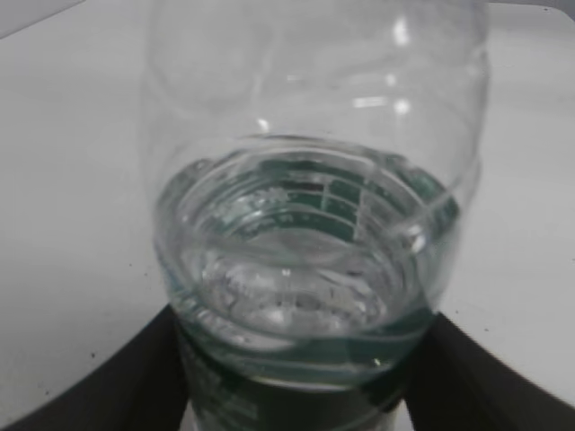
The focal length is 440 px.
lateral delta fingertips to the bottle @ (314, 233)
-> right by 0.9 centimeters
Estimate how much forward motion is left before the fingertips draw level with the bottle @ (314, 233).
(a) 17.4 centimeters
(b) 8.0 centimeters
-> b
